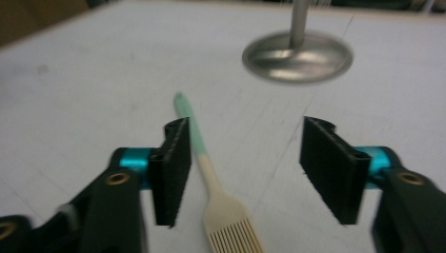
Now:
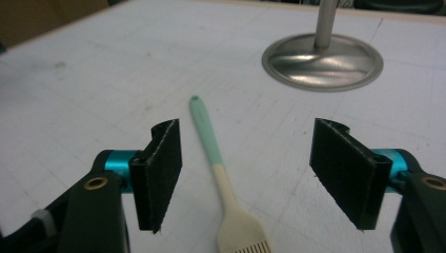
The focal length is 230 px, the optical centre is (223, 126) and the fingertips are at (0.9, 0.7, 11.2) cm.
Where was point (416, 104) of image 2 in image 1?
[381, 93]
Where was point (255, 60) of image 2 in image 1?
[235, 58]
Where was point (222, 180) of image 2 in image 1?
[207, 169]
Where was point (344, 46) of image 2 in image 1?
[317, 43]
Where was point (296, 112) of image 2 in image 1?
[274, 104]
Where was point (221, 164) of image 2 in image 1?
[205, 154]
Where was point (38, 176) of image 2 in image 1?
[27, 176]
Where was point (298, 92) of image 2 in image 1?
[275, 86]
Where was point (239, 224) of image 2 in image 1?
[223, 205]
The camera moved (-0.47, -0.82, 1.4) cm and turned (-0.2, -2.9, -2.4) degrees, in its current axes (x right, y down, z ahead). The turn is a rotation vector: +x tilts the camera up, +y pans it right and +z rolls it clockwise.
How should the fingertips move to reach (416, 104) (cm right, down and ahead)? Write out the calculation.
Same point in image 1: (381, 93)
Lens distortion: small
Corrected for the turn = (381, 93) rotated by (0.2, 2.9, 2.4) degrees = (400, 98)
Shift in x = 400 - 416 = -16 px
Pixels from centre = 400 - 223 = 177 px
Depth = (focal length × move right - pixels from centre × move ahead) / shift = (230 × (-0.47) - 177 × 1.4) / (-16) = (-108.1 - 247.8) / (-16) = -355.9 / (-16) = 22.2 cm
Right of the camera ≈ 18.9 cm
Down from the camera ≈ -2.1 cm
From the fingertips = (right, down, depth) - fingertips = (18.9, -2.1, 22.2) - (0.9, 0.7, 11.2) = (18.0, -2.8, 11.0) cm
Between the fingers? no
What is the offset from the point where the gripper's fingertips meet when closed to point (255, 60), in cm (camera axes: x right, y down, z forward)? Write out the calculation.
Same point in image 1: (235, 58)
Lens distortion: small
Corrected for the turn = (235, 58) rotated by (0.2, 2.9, 2.4) degrees = (250, 58)
Shift in x = 250 - 255 = -5 px, too small to triangulate
Depth by eye ≈ 31.8 cm
Right of the camera = (x - centre x) × depth / focal length = (255 - 223) × 31.8 / 230 = 4.4 cm
Down from the camera = (y - centre y) × depth / focal length = (60 - 126) × 31.8 / 230 = -9.1 cm
From the fingertips = (right, down, depth) - fingertips = (4.4, -9.1, 31.8) - (0.9, 0.7, 11.2) = (3.5, -9.8, 20.6) cm
Between the fingers? no
